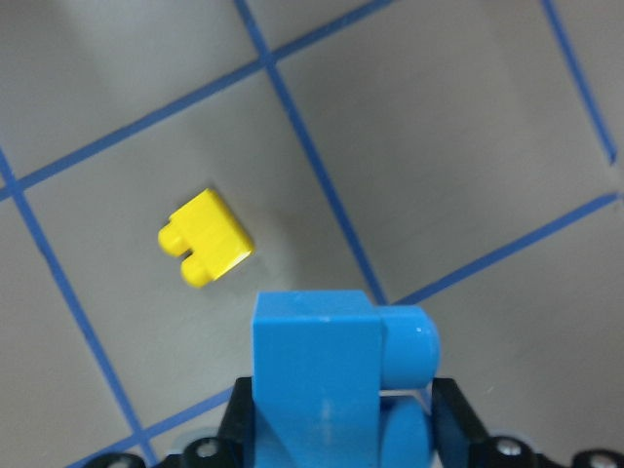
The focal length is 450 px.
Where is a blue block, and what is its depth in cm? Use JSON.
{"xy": [330, 348], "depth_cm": 12.7}
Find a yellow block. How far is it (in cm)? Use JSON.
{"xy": [202, 228], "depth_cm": 36.3}
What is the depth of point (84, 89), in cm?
38.4
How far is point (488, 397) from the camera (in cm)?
41.2
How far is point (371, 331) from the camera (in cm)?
12.6
